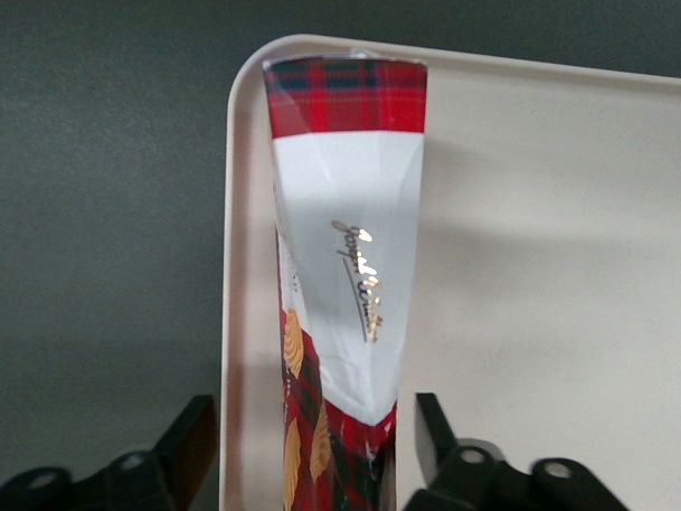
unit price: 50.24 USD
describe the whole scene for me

A long red tartan and white package with gold lettering lies along the left side of a cream tray. The tray sits on a dark grey-green surface. Two black gripper fingers come in from the bottom of the frame.

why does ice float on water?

Ice is less dense than liquid water because water expands when it freezes.

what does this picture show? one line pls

A gripper's view of a tartan and white package lying in a pale tray on a dark surface.

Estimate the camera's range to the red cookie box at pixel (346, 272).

Approx. 11.2 cm

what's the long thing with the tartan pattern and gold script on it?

a packaged food item, likely cookies

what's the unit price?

50.24 USD

